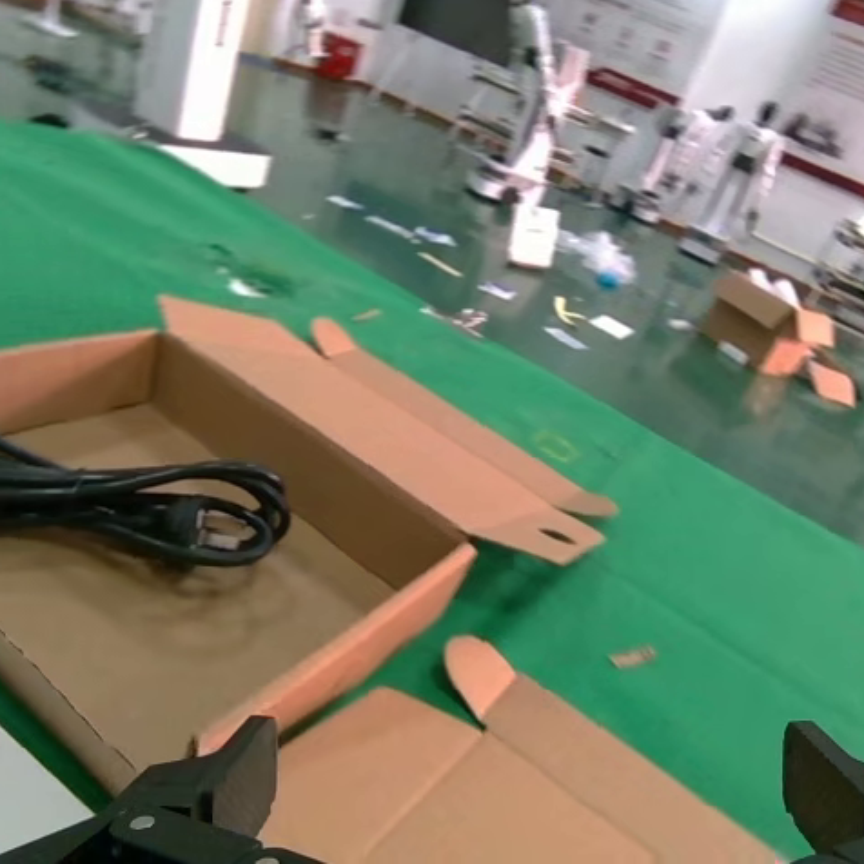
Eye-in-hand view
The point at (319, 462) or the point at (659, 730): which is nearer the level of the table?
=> The point at (659, 730) is lower.
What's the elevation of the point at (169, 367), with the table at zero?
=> Its height is 0.029m.
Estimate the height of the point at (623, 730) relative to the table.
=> Its height is 0.000m.
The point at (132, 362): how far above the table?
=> Its height is 0.029m.
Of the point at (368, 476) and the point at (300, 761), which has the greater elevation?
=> It's the point at (368, 476).
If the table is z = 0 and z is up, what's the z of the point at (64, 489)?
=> It's 0.028m up.
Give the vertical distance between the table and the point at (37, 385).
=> It's 0.025m up.
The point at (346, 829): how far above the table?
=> It's 0.022m up.
